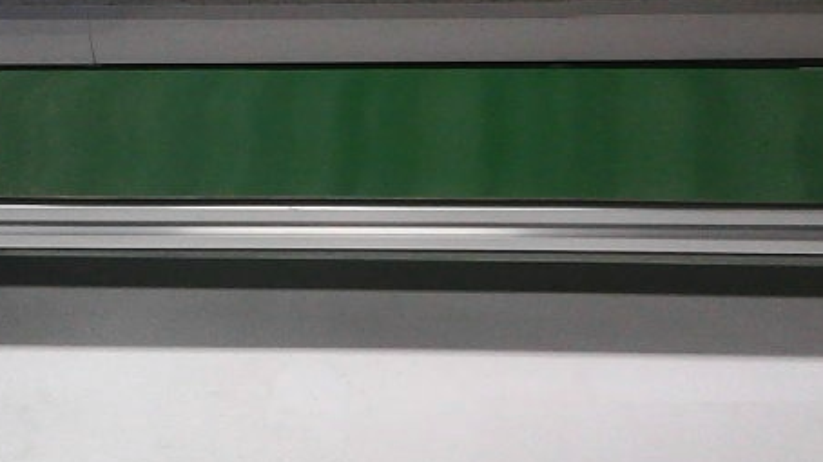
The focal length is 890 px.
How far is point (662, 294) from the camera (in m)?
0.411
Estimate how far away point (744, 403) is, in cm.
34.4
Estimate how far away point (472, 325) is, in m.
0.394
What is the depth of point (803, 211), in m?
0.353
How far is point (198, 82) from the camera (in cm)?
47.7
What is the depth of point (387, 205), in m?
0.360
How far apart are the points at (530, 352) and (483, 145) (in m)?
0.093
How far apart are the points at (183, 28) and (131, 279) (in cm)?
30.8
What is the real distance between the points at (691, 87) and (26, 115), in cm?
33.5
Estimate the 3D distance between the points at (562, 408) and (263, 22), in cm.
43.7
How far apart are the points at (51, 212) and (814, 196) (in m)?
0.311
